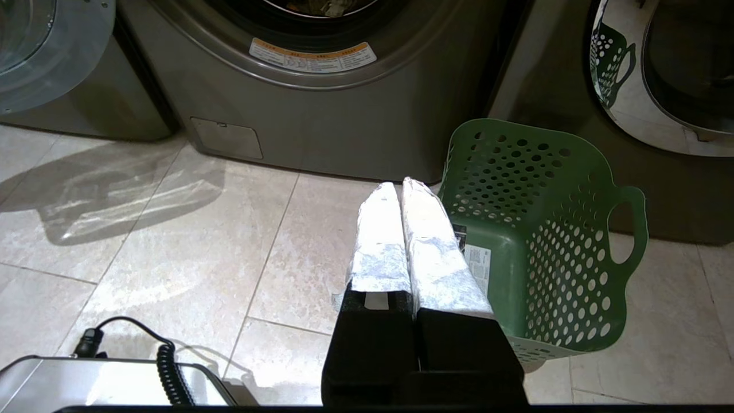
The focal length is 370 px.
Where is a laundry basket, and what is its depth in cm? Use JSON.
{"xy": [531, 194], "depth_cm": 78.8}
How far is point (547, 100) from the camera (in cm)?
66.3
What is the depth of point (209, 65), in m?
0.726
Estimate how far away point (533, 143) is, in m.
0.688
